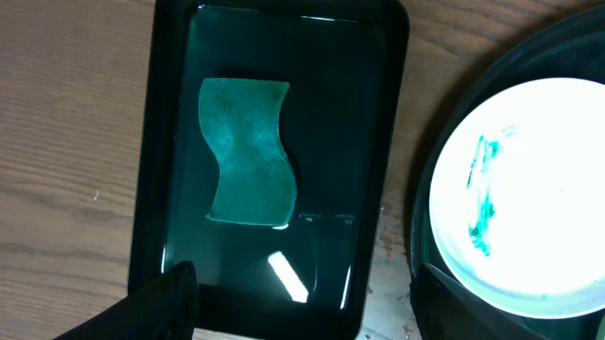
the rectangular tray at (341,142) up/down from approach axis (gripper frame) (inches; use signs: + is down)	0.9
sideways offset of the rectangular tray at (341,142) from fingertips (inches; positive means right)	1.3
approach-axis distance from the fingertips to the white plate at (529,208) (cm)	14.4
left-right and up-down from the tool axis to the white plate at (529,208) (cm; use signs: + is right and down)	[18.8, 6.8]
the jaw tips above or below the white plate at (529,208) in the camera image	below
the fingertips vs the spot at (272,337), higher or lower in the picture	higher
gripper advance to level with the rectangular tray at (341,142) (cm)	17.9
